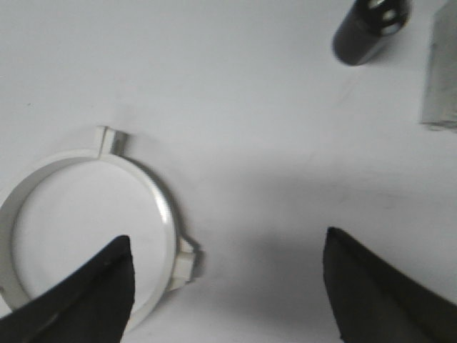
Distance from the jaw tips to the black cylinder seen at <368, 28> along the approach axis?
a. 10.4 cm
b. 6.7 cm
a. 10.4 cm

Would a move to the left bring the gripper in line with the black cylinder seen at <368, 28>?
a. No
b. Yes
a. No

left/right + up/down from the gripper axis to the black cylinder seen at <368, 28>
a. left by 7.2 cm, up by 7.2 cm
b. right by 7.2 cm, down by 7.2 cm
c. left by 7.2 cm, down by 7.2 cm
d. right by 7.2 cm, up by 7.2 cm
d. right by 7.2 cm, up by 7.2 cm

